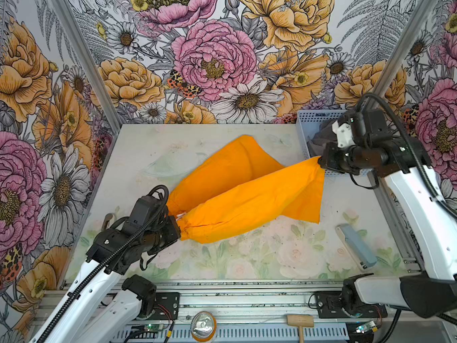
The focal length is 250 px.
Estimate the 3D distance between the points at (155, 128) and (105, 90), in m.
0.274
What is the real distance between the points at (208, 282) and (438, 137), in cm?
87.1
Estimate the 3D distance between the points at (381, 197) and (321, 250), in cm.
36.0
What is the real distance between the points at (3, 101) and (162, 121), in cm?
67.2
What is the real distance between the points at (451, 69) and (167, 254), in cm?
106.4
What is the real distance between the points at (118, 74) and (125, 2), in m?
0.297
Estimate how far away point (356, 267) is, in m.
0.827
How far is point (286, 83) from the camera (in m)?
1.098
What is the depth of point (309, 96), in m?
1.147
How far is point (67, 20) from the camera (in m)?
0.857
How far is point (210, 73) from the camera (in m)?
1.062
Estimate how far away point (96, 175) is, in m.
1.090
